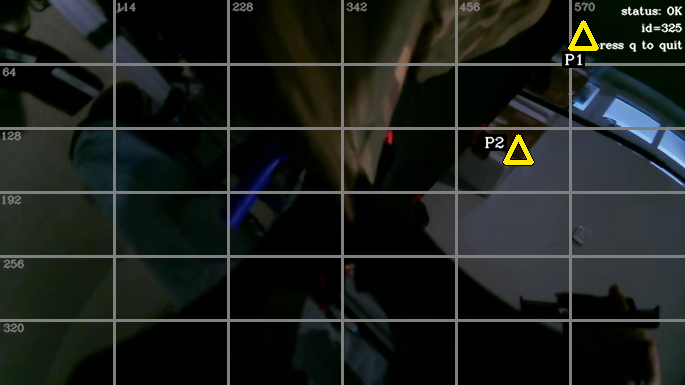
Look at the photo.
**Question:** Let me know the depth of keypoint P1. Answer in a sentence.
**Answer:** It's roughly 733mm from the lens.

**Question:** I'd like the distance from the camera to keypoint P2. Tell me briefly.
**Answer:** Approximately 1831mm.

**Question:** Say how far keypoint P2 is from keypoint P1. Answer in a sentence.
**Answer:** That's roughly 1208mm.

